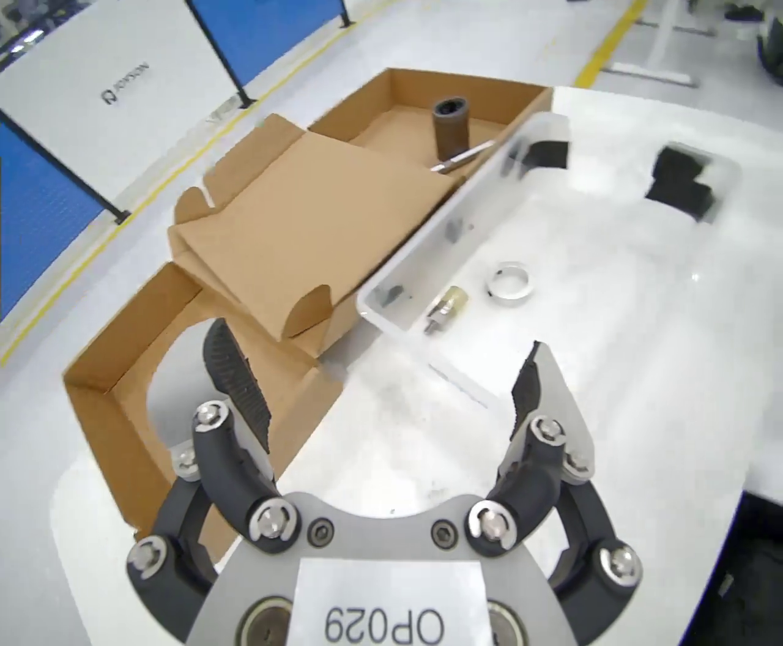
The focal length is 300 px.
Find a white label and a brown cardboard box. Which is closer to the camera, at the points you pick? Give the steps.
White label: at (344, 602), depth: about 4.7 cm
Brown cardboard box: at (107, 384), depth: about 40.1 cm
Comparison: 4.7 < 40.1
Answer: white label
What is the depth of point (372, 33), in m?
2.571
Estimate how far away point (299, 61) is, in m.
2.673
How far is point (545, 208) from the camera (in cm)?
36.2
